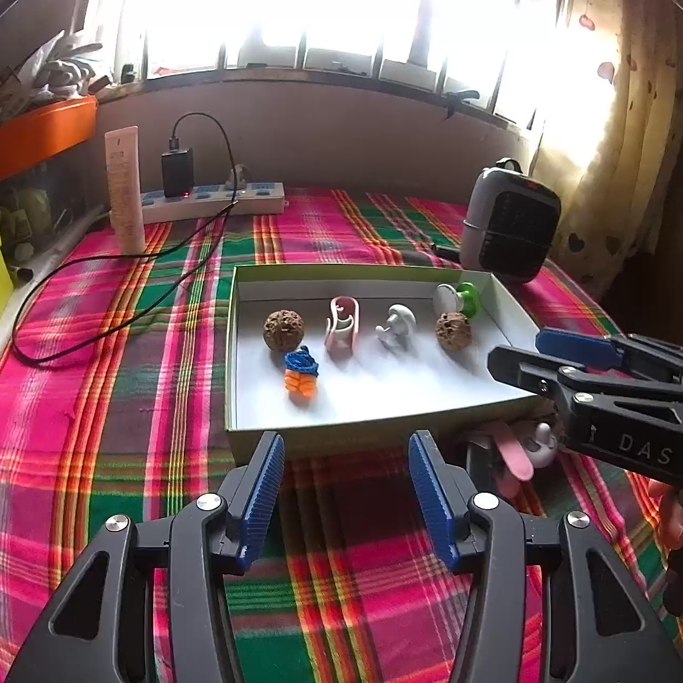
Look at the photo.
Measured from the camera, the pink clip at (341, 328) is 236 millimetres away.
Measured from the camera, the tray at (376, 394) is 212 millimetres away.
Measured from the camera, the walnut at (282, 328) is 209 millimetres away.
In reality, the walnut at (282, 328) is 28 millimetres wide.
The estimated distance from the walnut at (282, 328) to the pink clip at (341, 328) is 47 millimetres.
